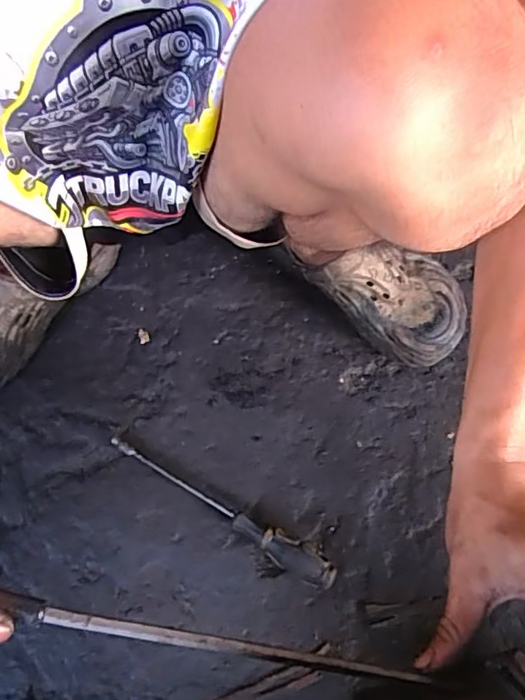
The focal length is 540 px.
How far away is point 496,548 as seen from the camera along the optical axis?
278mm

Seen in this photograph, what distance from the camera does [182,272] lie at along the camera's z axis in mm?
642

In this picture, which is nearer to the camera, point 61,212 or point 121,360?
point 61,212

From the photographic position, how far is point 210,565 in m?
0.514

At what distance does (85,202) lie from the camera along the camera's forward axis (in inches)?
16.78

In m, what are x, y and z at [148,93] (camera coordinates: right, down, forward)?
(-0.073, -0.163, 0.343)

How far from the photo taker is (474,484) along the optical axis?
0.304 m

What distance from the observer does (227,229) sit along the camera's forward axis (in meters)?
0.429

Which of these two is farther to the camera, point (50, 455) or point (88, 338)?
point (88, 338)

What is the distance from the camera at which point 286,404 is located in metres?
0.575

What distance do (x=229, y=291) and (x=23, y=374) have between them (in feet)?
0.819

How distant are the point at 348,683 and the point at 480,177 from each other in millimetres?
452

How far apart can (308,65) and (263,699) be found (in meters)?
0.484

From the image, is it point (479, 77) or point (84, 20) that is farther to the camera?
point (84, 20)

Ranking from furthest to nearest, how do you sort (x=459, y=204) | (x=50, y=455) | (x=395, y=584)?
(x=50, y=455), (x=395, y=584), (x=459, y=204)

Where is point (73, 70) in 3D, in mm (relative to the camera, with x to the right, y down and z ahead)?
(-105, -155, 297)

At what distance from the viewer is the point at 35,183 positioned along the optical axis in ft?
1.233

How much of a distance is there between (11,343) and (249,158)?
0.404 metres

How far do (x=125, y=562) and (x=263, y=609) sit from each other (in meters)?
0.138

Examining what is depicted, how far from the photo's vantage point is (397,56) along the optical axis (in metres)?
0.179

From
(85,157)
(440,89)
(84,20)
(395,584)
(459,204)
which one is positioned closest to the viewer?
(440,89)

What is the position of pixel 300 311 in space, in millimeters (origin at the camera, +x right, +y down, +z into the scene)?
(43, -44, 619)

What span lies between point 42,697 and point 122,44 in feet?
1.701
